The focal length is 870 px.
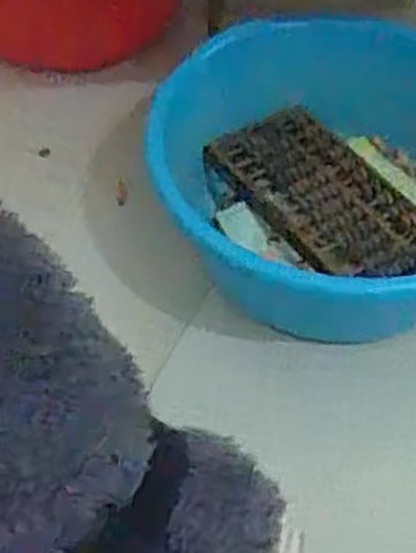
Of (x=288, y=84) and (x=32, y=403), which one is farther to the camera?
(x=288, y=84)

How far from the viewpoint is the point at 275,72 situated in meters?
1.185

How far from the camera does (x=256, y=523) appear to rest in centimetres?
31.9

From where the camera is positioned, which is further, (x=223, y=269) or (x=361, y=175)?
(x=361, y=175)

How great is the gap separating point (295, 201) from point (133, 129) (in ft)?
0.932

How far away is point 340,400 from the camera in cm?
105.7

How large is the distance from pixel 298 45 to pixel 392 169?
21.2cm

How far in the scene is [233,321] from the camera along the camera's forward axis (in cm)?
108.3

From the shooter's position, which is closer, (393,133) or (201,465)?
(201,465)

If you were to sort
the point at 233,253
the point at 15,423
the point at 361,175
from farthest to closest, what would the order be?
the point at 361,175 → the point at 233,253 → the point at 15,423

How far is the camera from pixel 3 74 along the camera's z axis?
1.309 m

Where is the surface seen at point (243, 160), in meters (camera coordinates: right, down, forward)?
(0.047, -0.150, 1.124)

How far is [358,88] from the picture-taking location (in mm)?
1157

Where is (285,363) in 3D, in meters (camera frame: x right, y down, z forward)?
(0.097, 0.107, 1.075)

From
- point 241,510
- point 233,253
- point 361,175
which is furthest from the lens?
point 361,175

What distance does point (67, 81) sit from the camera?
1326 millimetres

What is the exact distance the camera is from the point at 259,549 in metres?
0.316

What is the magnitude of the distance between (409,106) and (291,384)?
418 millimetres

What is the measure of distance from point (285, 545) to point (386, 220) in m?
0.842

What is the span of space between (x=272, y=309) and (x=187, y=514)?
74.9cm

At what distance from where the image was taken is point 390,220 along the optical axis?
44.28 inches

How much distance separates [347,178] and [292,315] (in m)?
0.223

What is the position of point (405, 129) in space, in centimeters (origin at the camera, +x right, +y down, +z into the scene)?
(28.0, -20.9, 120.6)
